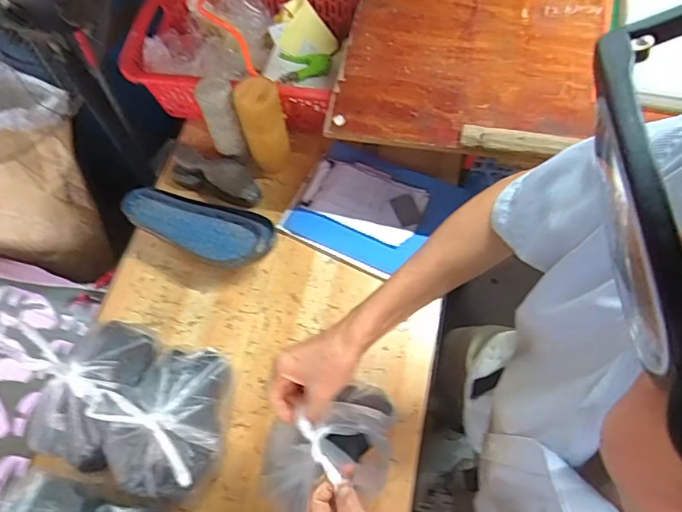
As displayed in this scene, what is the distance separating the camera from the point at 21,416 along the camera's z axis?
1.193 meters

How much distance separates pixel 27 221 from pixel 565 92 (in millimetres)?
1427

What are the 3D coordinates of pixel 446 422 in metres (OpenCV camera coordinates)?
(0.321, 0.504, 1.481)

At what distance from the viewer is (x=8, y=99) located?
137.9cm

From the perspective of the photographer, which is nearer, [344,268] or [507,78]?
[507,78]

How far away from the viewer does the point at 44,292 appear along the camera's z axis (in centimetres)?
134.9

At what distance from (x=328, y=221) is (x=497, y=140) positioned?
353 mm

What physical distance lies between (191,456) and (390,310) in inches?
15.15

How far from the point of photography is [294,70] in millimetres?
1018

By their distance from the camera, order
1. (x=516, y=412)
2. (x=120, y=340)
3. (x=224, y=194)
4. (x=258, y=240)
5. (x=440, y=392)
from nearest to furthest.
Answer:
(x=516, y=412) → (x=120, y=340) → (x=258, y=240) → (x=224, y=194) → (x=440, y=392)

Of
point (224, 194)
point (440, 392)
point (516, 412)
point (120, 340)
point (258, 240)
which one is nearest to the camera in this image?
point (516, 412)

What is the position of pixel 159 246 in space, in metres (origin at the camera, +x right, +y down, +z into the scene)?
(-0.355, -0.019, 0.959)

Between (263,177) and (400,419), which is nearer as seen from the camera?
(400,419)

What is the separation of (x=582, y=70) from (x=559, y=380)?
58.6cm

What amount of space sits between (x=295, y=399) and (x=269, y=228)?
0.423m

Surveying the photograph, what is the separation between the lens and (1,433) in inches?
46.36

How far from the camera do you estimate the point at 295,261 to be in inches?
36.28

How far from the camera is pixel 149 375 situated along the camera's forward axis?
755mm

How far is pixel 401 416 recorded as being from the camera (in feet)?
2.592

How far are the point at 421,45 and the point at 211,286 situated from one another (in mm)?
571

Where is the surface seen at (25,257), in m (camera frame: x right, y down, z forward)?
(-1.001, 0.006, 1.549)

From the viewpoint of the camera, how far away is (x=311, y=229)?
3.080ft
